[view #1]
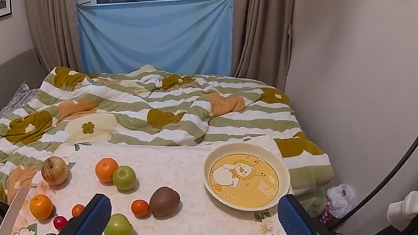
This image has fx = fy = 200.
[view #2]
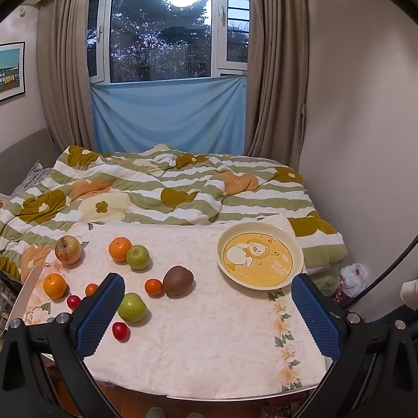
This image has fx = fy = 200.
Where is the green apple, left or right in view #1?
Left
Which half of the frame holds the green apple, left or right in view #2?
Left
